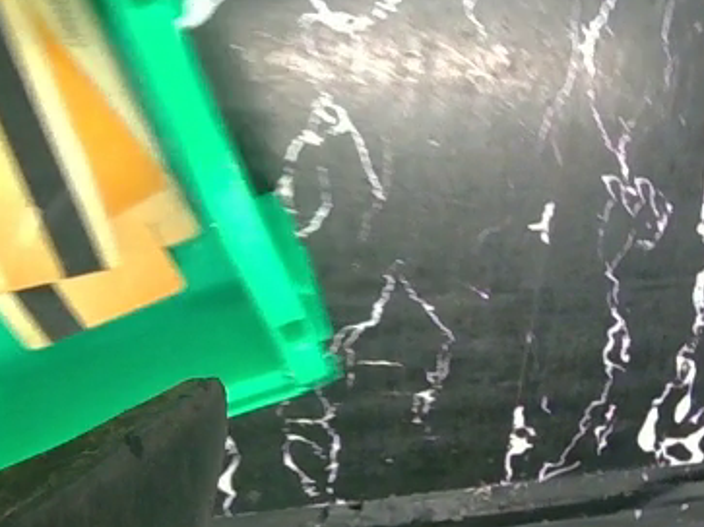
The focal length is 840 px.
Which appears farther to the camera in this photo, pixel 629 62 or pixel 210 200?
pixel 629 62

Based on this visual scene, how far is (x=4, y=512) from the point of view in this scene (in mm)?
92

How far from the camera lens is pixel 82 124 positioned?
25.2 centimetres

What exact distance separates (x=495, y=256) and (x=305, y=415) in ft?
0.321

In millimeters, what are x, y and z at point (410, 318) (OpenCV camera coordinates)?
(23, 21, 318)

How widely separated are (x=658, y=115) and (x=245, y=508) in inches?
8.94

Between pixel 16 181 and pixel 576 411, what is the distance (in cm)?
23.4

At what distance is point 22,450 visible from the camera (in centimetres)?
27.2

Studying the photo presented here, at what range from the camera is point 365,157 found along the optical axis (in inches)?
11.18

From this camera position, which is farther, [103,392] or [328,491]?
[328,491]

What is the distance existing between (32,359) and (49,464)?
19.7cm

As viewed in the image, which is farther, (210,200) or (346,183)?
(346,183)

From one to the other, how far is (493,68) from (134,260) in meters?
0.130

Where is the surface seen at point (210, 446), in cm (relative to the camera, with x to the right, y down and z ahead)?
(-2.4, 3.2, 14.8)

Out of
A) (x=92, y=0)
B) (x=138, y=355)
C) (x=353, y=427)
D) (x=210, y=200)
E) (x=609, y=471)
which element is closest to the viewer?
(x=210, y=200)

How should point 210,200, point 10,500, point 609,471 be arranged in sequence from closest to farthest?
point 10,500
point 210,200
point 609,471

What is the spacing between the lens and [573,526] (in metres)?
0.397

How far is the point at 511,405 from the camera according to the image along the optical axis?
348 mm

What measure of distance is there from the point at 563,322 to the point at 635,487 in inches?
4.51

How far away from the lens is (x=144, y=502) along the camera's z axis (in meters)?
0.120

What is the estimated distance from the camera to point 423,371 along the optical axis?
332 millimetres

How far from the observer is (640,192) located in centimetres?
30.5

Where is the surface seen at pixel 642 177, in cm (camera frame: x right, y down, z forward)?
(10.9, -3.2, 30.2)
